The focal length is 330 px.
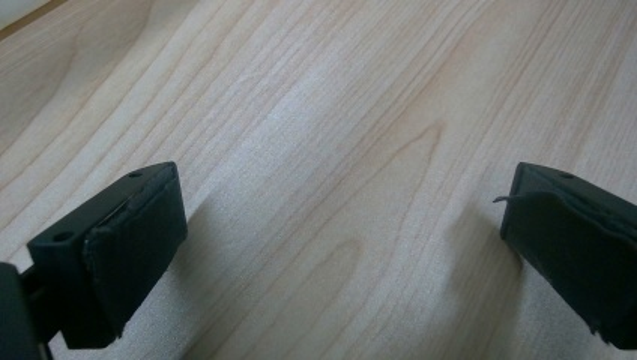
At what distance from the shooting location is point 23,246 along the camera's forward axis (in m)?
0.094

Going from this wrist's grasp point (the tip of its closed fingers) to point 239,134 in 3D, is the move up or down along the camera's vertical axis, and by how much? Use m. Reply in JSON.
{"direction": "up", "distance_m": 0.017}

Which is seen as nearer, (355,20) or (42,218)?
(42,218)

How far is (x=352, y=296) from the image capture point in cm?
8.9

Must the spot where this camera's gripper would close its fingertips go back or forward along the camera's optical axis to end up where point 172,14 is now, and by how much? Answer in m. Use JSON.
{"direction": "forward", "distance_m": 0.018}

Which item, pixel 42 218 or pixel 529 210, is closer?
pixel 529 210

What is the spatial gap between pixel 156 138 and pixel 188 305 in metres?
0.055

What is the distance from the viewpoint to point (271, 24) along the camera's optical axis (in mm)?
127

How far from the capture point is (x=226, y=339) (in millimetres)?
84

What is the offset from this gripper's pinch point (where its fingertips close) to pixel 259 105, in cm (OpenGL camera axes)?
(-3.0, 2.8, -0.1)

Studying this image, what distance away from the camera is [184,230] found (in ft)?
0.306

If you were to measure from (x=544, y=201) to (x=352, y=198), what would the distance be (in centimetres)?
4.9

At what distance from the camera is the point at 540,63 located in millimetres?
120

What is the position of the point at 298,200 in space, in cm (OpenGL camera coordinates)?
(-0.6, -0.6, -9.9)

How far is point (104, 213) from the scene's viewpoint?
6.1cm

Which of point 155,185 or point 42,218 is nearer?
point 155,185

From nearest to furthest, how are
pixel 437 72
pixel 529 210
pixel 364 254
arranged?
pixel 529 210 → pixel 364 254 → pixel 437 72

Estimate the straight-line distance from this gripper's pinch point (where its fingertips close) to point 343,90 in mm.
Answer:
34

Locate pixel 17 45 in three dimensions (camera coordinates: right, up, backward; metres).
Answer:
(-0.114, 0.051, -0.123)

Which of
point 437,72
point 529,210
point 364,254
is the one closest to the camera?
point 529,210

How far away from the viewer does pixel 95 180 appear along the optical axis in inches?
4.00

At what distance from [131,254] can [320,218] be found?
5.0 centimetres

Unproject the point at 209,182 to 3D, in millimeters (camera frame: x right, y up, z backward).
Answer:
(-34, -1, -102)

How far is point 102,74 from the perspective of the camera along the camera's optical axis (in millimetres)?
118

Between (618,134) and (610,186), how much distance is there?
0.021 metres

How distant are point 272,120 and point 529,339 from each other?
9.7 cm

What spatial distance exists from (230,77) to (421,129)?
0.070 metres
